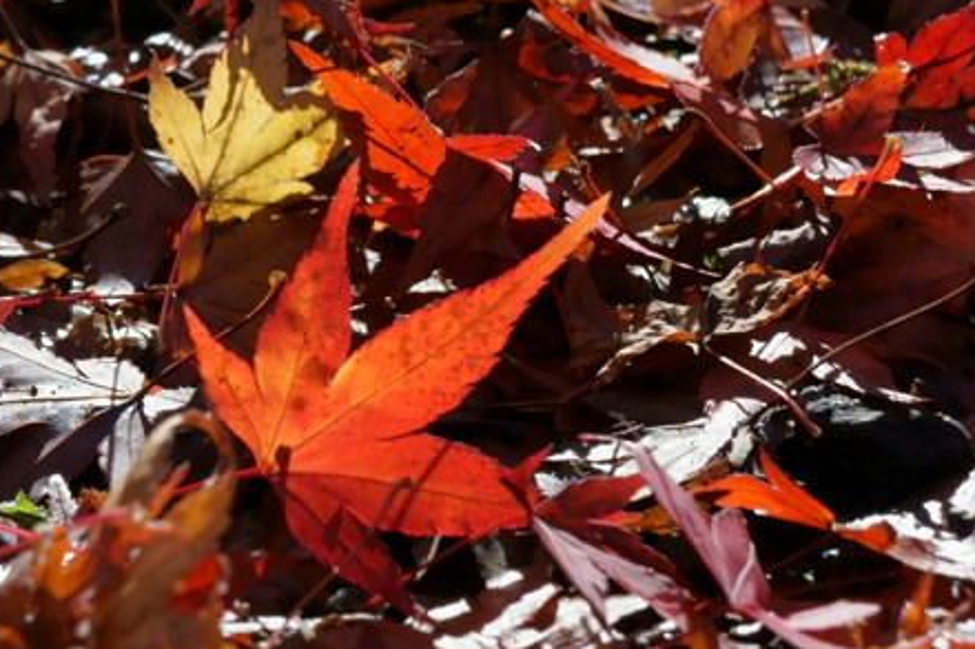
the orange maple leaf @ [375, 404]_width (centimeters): 6.5
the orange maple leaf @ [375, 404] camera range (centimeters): 32.6
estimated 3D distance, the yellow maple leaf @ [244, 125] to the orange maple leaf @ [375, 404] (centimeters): 5.9
